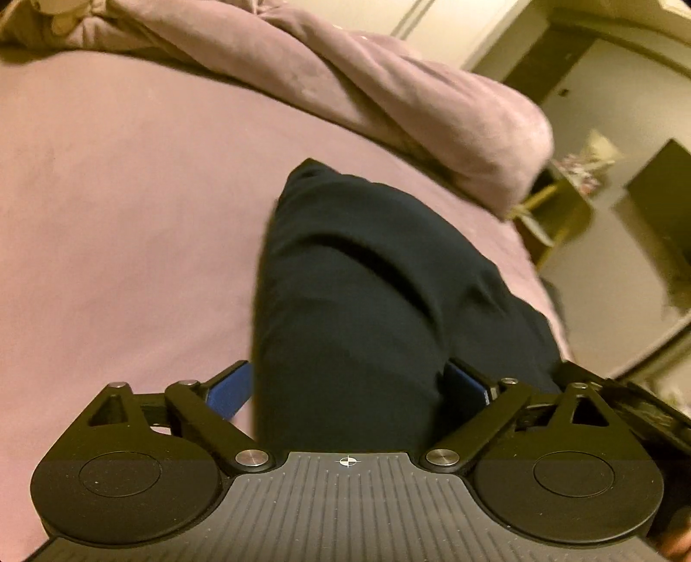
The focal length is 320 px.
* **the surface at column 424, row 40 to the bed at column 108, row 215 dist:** 210.1 cm
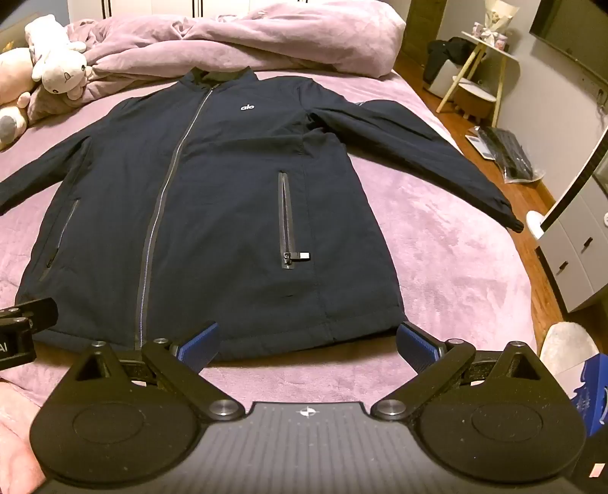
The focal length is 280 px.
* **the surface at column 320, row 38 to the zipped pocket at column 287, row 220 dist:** 63.5 cm
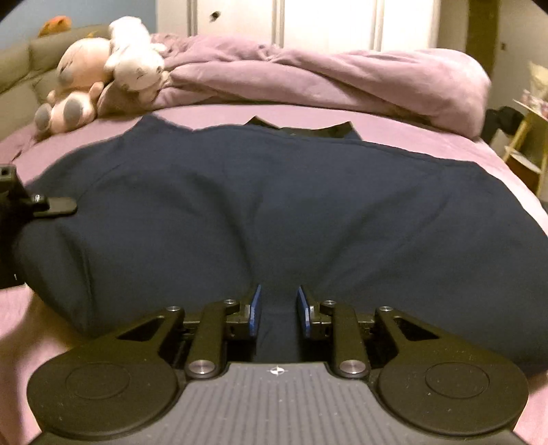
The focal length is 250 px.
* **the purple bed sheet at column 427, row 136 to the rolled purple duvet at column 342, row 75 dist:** 27.9 cm
